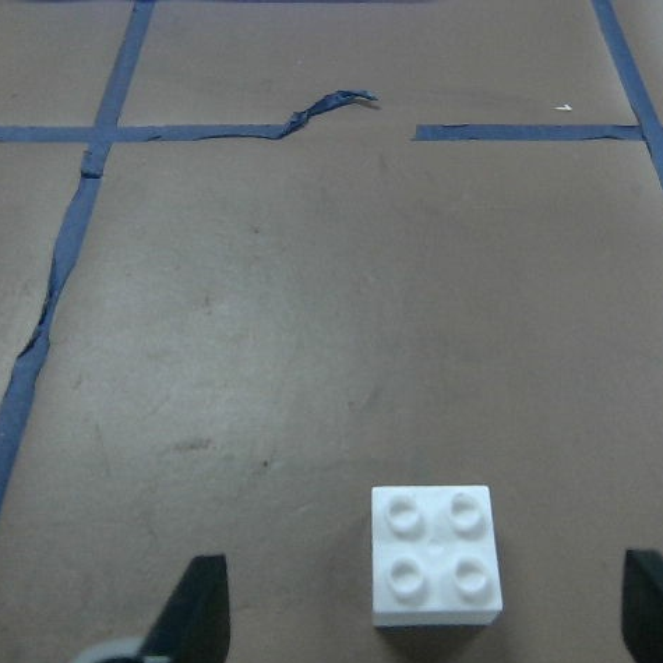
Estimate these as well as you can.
Input: State the lateral offset of the white block at 434,561 with respect to the gripper tips. Answer in millimeters.
Output: 3 millimeters right.
Input: From this vantage point, how far off is the white block at 434,561 in millimeters?
Output: 161 millimeters.
